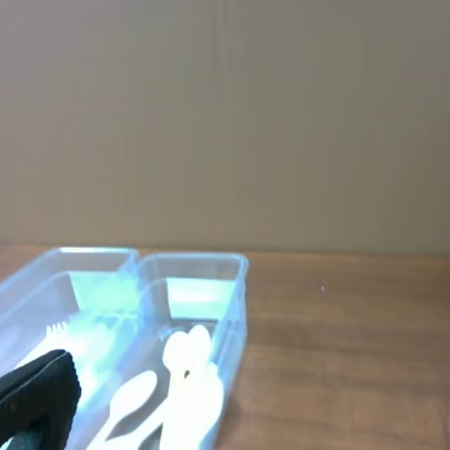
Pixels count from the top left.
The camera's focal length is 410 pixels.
Operator: Along the approach axis only, how far from the fingertips to the white spoon at (131, 395)?
A) 36.7 centimetres B) 22.4 centimetres
Robot: B
Operator: Determine the left-right offset of the white spoon at (131, 395) from the fingertips.
A) 14.4 centimetres left B) 14.4 centimetres right
Robot: A
Operator: Gripper-frame vertical error to the white spoon at (131, 395)?
A) 25.4 centimetres down B) 25.4 centimetres up
Robot: A
